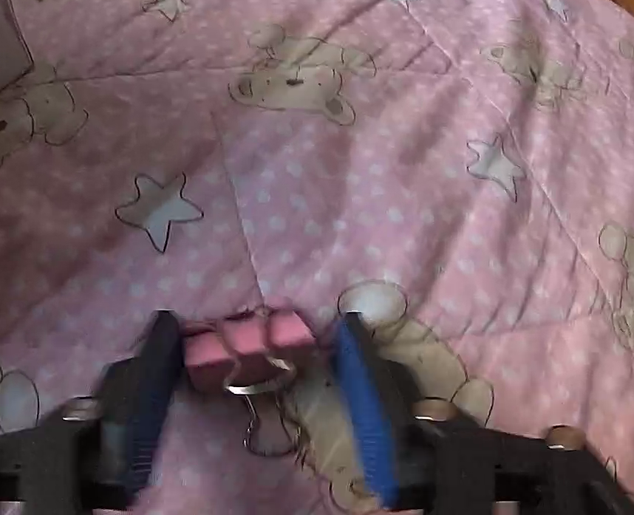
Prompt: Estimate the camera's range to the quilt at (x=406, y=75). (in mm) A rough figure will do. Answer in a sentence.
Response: The distance between the lens and the quilt at (x=406, y=75) is 187 millimeters.

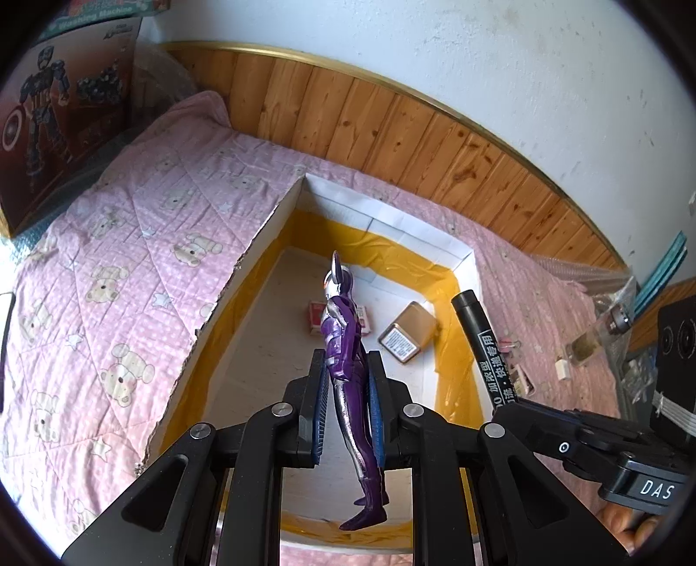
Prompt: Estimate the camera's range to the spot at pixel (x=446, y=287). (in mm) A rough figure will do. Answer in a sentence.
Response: The distance between the lens and the spot at pixel (x=446, y=287) is 335 millimeters.

